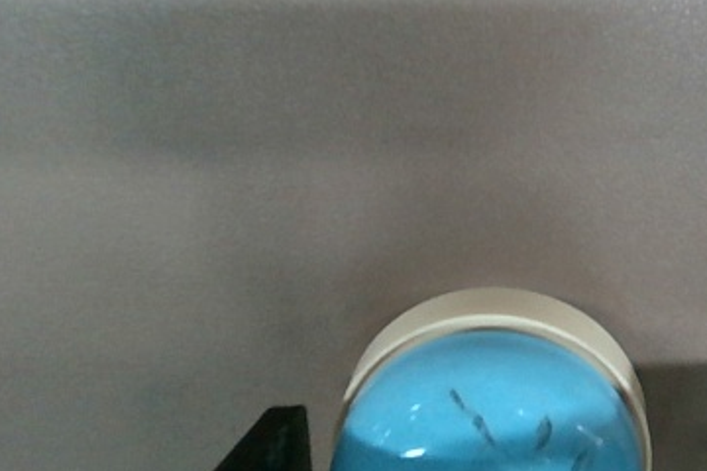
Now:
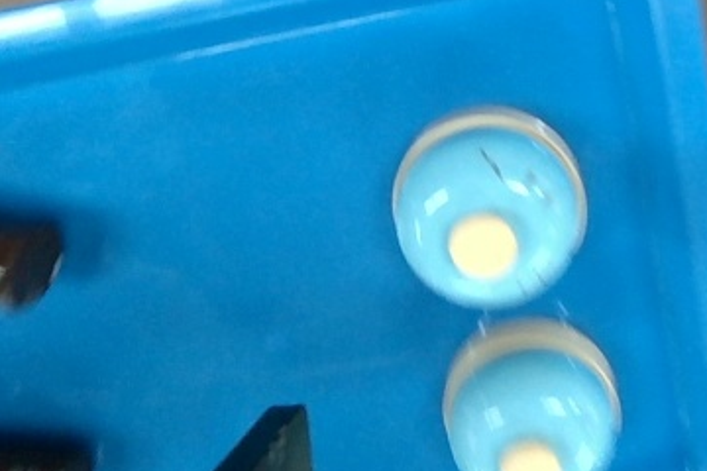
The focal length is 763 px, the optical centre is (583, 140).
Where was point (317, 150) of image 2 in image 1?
out of view
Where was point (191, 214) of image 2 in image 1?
out of view
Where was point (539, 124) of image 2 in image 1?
out of view
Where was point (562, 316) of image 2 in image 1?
out of view
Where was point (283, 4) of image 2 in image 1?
out of view
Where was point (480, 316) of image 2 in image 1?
out of view
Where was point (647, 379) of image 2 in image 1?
out of view
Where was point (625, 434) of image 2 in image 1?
out of view
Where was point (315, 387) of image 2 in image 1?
out of view
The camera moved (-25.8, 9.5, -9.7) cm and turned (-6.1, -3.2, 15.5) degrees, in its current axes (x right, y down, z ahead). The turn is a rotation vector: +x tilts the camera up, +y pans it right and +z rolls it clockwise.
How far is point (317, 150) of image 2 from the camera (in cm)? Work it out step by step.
Match in image 1: out of view, so can't triangulate
Depth: about 25.9 cm
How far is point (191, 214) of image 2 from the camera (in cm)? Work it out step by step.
Match in image 1: out of view, so can't triangulate
Depth: about 26.3 cm
